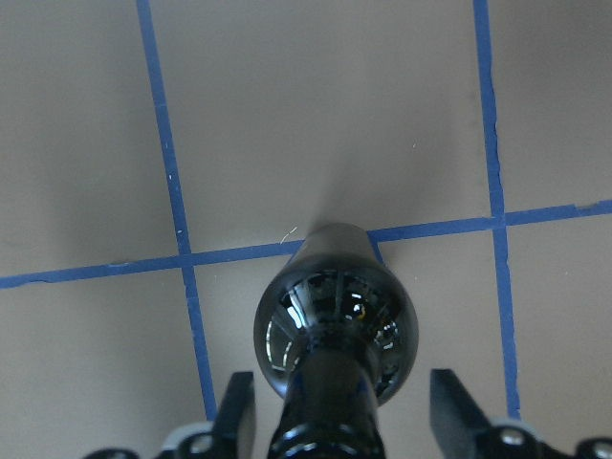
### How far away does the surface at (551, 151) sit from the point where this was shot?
12.5 in from the camera.

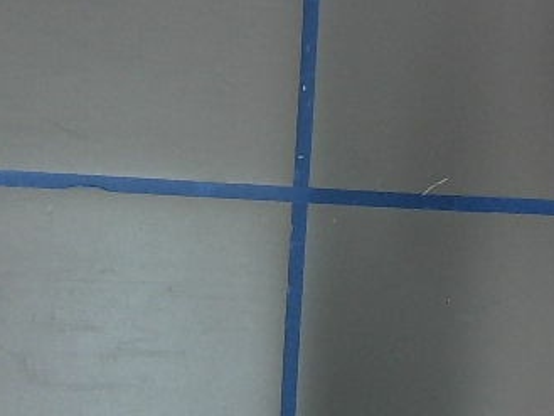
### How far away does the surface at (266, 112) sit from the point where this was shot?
19.3 in from the camera.

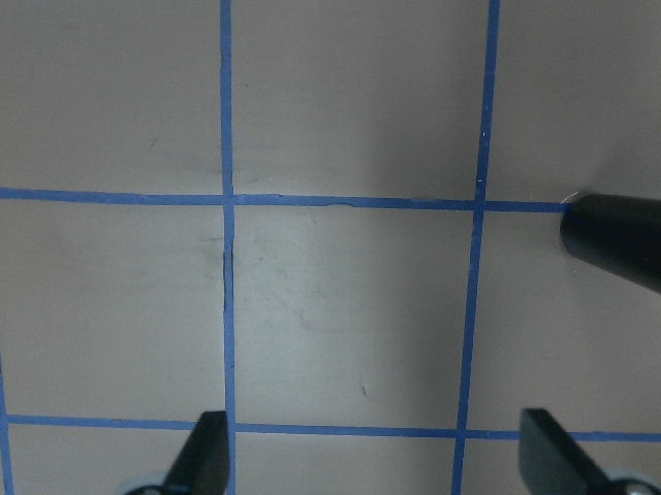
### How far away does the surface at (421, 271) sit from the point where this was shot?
18.5 in from the camera.

